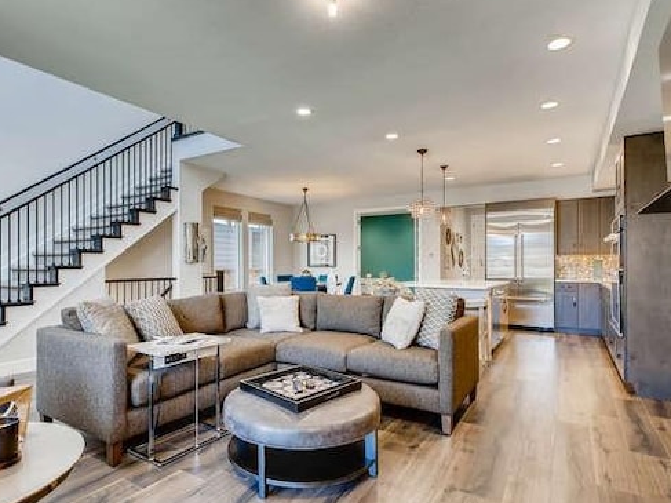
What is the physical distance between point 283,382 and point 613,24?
2984 mm

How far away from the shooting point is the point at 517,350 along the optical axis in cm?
564

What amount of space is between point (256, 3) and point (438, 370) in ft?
8.54

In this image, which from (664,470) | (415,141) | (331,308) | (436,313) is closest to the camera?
(664,470)

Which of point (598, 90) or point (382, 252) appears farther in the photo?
point (382, 252)

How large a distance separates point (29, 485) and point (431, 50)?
10.3 ft

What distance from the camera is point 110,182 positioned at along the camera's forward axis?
20.0 feet

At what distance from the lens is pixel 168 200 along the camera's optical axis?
19.3 feet

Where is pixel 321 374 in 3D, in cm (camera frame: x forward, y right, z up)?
(267, -10, -81)

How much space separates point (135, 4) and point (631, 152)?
4327mm

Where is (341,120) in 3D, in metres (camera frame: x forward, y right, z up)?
(4.28, 0.04, 1.34)

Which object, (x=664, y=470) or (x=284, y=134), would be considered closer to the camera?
(x=664, y=470)

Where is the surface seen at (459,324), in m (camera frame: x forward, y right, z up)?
(3.16, 0.93, -0.56)

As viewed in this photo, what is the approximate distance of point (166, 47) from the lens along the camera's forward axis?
9.13ft

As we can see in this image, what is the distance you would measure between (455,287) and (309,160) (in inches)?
105

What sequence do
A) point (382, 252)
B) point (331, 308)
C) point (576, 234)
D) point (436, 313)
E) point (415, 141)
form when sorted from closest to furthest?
point (436, 313) → point (331, 308) → point (415, 141) → point (576, 234) → point (382, 252)

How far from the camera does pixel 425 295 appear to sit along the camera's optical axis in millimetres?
3593

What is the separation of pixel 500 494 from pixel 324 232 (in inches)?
310

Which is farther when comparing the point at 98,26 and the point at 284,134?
the point at 284,134

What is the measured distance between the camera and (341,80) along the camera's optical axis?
3353 millimetres

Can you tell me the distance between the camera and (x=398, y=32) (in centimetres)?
268

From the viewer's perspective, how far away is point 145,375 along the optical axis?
2.45m

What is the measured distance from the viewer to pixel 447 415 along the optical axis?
2881 mm
